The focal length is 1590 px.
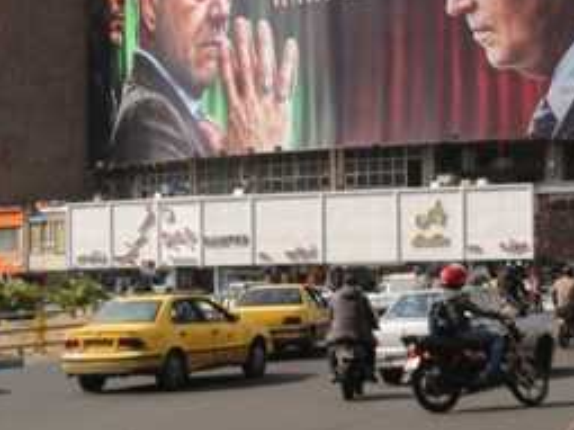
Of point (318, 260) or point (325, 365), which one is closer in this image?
point (325, 365)

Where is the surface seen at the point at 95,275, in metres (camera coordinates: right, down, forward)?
(-8.53, 2.71, 70.62)

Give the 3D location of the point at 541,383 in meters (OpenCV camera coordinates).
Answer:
(2.87, 1.92, 18.30)

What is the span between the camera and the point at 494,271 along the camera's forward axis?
190ft

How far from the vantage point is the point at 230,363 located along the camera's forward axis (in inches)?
956

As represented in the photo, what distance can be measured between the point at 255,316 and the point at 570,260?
100 feet

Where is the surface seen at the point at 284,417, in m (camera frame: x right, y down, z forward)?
(-0.03, 2.22, 17.46)

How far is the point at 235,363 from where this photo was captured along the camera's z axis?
80.0 ft

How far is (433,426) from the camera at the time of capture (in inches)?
629

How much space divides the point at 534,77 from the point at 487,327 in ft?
208

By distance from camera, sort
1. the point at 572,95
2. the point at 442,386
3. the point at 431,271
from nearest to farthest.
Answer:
the point at 442,386, the point at 431,271, the point at 572,95

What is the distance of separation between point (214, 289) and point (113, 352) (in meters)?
40.9

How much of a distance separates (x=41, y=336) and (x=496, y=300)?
41.6 feet

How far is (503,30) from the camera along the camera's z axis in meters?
80.7

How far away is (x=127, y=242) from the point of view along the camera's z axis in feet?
221

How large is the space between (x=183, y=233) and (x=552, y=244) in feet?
51.0

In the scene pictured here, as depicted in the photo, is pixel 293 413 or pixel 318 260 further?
pixel 318 260

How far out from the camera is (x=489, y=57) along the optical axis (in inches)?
3192

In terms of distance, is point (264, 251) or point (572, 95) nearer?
point (264, 251)

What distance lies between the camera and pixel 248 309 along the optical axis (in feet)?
95.9

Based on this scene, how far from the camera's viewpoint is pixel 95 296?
150 feet

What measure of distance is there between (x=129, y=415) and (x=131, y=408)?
111 centimetres

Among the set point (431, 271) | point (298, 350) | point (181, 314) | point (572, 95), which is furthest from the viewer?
point (572, 95)
